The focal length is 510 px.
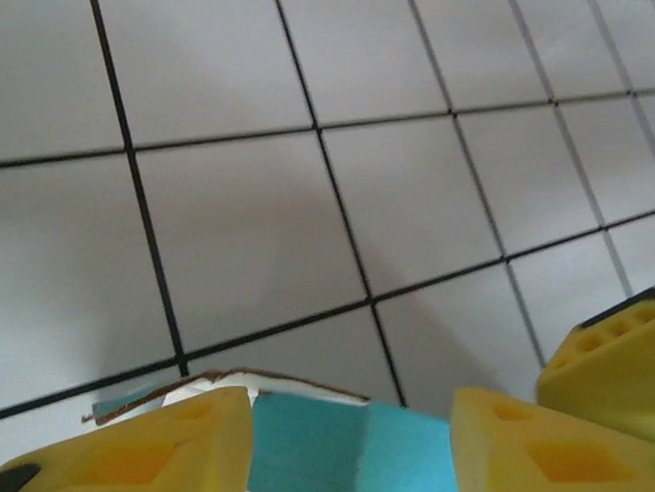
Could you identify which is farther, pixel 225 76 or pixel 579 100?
pixel 579 100

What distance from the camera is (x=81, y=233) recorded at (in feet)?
0.73

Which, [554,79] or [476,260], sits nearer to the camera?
[476,260]

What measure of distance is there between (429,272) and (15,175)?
0.21m

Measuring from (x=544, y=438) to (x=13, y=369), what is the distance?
0.20m

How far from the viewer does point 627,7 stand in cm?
44.3

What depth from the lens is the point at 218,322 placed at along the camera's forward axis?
9.29 inches

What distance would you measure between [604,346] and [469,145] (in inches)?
6.97

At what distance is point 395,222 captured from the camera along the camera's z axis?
0.941ft

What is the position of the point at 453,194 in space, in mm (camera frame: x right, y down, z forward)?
(78, -32, 309)

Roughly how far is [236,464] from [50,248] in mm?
171

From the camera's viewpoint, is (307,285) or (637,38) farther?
(637,38)

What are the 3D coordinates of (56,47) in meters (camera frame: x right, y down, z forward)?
(-0.128, -0.093, 0.236)

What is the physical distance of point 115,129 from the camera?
23.8cm

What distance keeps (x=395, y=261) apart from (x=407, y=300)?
23 millimetres

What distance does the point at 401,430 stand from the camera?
118 mm

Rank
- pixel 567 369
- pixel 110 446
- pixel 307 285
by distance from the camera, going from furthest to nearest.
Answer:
pixel 307 285 → pixel 567 369 → pixel 110 446

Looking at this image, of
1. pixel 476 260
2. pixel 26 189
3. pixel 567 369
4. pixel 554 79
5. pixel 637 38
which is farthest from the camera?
pixel 637 38

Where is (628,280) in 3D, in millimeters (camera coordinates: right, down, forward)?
(215, 25, 352)

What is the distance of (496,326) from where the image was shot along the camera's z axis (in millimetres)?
296

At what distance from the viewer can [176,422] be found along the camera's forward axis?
77 millimetres

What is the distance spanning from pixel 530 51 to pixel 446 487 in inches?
13.88

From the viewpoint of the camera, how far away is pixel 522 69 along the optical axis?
0.36 meters
